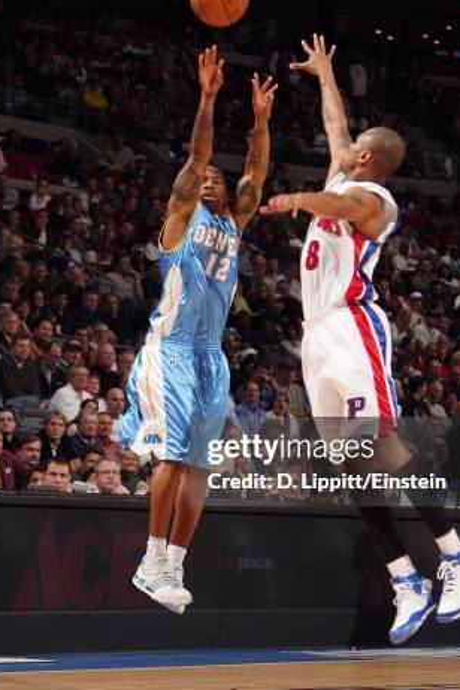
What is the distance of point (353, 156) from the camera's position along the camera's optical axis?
7619 millimetres

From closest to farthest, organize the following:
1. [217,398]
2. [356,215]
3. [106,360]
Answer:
[356,215] → [217,398] → [106,360]

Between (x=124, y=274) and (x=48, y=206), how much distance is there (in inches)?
51.3

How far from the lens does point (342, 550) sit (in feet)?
39.6

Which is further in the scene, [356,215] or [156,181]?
[156,181]

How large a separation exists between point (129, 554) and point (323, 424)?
13.4 ft

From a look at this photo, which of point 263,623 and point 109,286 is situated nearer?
point 263,623

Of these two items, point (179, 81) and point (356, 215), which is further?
point (179, 81)

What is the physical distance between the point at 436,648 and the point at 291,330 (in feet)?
16.1

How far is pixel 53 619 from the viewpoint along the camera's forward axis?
35.0 ft

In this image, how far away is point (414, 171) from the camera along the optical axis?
24.7 m

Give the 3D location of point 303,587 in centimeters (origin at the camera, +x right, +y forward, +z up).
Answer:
(56, 1183, -183)

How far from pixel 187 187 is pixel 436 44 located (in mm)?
23448

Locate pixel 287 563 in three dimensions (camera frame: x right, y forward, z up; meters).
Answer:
(0.43, 11.78, -1.65)

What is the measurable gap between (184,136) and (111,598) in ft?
40.0

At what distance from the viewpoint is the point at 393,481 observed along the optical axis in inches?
403

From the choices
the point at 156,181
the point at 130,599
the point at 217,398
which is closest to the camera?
the point at 217,398

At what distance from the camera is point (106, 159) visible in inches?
839

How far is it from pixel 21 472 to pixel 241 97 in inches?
571

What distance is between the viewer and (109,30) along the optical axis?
84.6 feet

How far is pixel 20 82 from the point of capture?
21.9 metres

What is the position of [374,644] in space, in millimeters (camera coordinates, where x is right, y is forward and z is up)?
(1106, 12021, -2298)

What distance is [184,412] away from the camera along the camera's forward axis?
27.2ft
